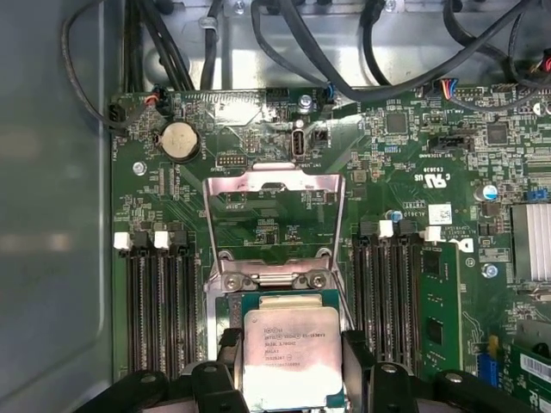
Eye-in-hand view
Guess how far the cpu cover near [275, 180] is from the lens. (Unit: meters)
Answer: Depth: 0.188 meters.
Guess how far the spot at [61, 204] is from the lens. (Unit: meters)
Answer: Depth: 0.150 meters.
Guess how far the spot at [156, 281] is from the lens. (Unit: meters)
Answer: Depth: 0.186 meters.
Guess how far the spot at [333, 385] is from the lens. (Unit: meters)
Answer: Depth: 0.150 meters.
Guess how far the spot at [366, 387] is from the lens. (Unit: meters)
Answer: Depth: 0.111 meters.
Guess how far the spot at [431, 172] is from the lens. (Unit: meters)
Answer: Depth: 0.193 meters.
